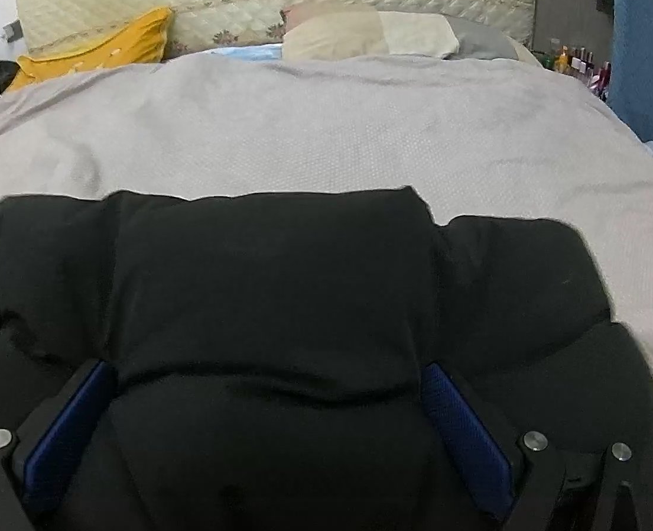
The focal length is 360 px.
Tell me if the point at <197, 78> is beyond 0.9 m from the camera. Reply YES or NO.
NO
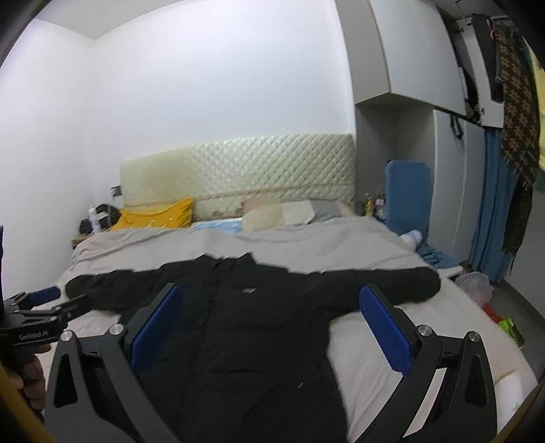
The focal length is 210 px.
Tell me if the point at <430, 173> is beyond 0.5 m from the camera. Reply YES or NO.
YES
